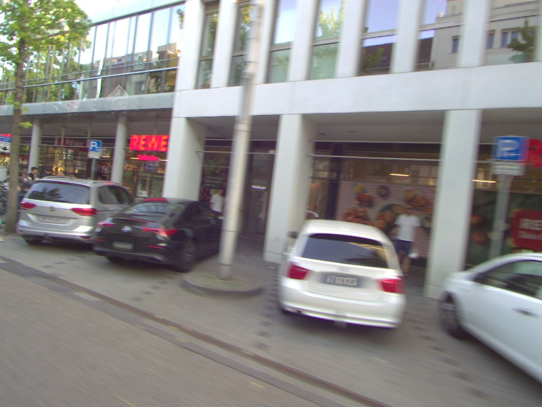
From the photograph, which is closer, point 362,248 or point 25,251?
point 362,248

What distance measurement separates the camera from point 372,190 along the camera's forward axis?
11.7 meters

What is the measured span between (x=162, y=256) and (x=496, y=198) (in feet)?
29.9

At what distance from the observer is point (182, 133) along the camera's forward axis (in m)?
11.2

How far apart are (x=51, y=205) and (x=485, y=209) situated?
11183 mm

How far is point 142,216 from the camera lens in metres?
6.89

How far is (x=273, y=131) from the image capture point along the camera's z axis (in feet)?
39.3

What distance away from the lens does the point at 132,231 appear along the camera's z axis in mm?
6485

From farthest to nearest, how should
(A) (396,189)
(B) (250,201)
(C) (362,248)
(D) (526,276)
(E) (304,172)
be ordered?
(B) (250,201)
(A) (396,189)
(E) (304,172)
(C) (362,248)
(D) (526,276)

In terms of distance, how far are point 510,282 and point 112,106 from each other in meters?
13.3

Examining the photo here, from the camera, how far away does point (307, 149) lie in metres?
9.65

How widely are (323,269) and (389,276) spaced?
2.74ft

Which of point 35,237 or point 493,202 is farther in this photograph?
point 493,202

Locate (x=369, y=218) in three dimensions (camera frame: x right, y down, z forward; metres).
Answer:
(3.24, 0.48, 11.74)

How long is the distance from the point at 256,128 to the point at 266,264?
15.1 ft

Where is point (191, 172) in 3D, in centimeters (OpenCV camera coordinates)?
(-263, -99, 1163)

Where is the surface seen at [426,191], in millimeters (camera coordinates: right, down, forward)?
(4785, -364, 10910)

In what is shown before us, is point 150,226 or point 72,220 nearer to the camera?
point 150,226

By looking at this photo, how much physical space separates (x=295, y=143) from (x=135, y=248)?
4705 millimetres

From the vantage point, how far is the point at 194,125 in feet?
37.9

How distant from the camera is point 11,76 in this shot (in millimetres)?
9326

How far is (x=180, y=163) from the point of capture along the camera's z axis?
1122cm

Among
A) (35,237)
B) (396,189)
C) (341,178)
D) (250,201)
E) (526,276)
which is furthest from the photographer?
(250,201)
